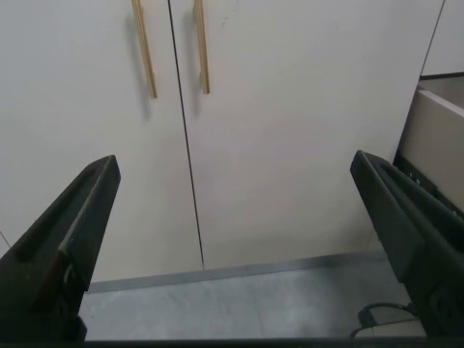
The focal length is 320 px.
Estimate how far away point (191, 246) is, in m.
0.746
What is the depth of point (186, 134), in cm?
57.5
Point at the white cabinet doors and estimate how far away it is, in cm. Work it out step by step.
Pixel: (292, 116)
Opposite edges: (188, 134), (399, 134)
Span in the image = 399 - 188 = 211 px
Physical span ~ 41.0 cm
Depth = focal length * physical span / span in the image = 320 * 41.0 / 211 = 62.2 cm
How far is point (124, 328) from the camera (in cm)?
79.6
